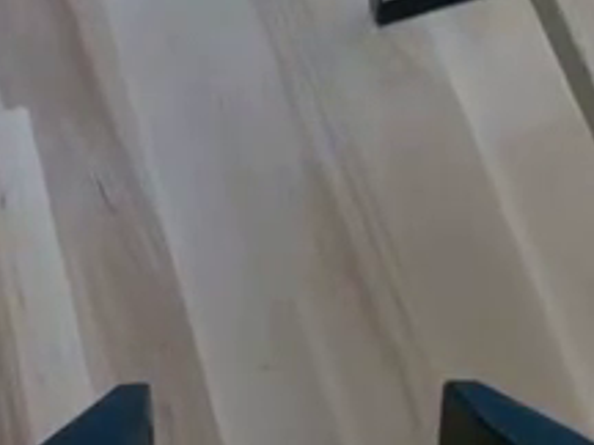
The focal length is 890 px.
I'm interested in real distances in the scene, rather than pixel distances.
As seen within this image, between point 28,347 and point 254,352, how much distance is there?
0.297 ft

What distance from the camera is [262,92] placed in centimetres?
38.7

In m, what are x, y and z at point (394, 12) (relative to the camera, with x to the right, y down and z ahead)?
(0.041, -0.092, 0.400)

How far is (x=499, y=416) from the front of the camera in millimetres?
95

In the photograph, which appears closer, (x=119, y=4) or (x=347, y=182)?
(x=347, y=182)

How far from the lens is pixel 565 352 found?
350mm

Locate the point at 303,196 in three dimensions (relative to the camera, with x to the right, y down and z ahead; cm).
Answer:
(0.2, -1.0, 37.1)

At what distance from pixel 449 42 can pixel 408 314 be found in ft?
0.405

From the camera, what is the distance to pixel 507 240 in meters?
0.366

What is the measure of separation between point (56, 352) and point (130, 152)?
0.091 metres

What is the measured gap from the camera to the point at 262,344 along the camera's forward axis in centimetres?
34.9

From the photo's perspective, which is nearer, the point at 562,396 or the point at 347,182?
the point at 562,396

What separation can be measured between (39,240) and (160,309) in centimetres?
6.0

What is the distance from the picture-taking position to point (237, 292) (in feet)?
1.171

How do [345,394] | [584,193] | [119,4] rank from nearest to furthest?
[345,394] → [584,193] → [119,4]

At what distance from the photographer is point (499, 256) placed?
36.3 cm

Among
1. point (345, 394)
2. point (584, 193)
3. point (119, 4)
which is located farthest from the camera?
point (119, 4)

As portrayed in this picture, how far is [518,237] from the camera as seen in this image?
0.366 meters

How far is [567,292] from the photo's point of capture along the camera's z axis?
1.175 feet

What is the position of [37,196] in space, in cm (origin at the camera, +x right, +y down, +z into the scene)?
(-11.1, -1.1, 37.0)

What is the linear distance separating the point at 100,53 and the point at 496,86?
0.566 ft

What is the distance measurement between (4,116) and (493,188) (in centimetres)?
21.1
